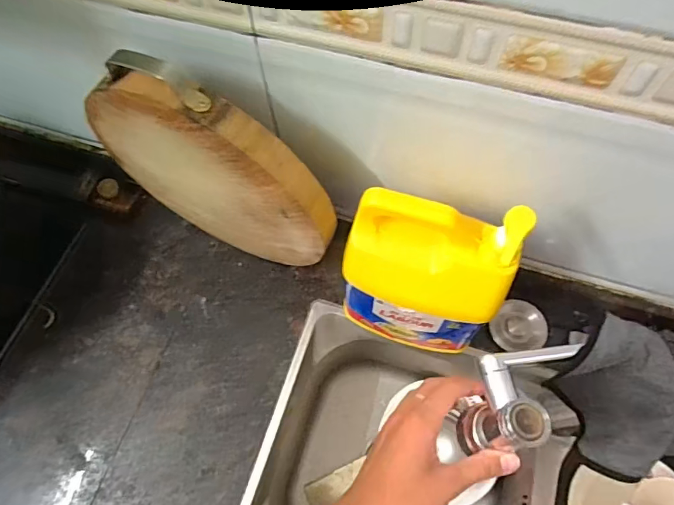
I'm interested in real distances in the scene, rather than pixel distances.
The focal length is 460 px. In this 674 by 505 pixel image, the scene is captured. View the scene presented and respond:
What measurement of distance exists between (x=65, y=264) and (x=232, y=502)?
469 millimetres

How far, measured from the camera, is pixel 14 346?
0.715 meters

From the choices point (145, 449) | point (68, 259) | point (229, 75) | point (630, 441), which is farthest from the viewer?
point (68, 259)

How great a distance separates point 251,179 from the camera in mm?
512

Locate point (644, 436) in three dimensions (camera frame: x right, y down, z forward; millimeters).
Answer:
(291, 175, 433)

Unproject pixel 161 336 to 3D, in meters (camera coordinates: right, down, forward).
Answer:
(-0.282, 0.135, 0.734)

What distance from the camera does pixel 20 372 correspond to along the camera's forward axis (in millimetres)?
708

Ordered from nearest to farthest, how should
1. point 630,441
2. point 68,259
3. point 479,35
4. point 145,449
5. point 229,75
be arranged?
point 479,35 → point 630,441 → point 229,75 → point 145,449 → point 68,259

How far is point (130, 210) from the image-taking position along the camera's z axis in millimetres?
827

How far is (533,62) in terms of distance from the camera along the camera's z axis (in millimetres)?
383

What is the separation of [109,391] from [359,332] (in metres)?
0.395

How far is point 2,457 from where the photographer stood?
0.665 meters

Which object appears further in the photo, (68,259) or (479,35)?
(68,259)

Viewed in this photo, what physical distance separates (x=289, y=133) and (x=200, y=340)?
36.3 cm

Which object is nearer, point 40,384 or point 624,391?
point 624,391

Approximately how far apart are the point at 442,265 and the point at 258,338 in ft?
1.166

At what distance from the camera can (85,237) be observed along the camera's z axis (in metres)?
0.788

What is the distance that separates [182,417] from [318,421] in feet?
0.839

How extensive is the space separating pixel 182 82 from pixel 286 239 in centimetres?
25.2

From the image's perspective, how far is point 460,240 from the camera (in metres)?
0.483

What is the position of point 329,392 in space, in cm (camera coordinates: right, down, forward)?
(-1.5, 25.7, 84.1)

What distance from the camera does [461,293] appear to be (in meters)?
0.512

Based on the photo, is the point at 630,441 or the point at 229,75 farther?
the point at 229,75
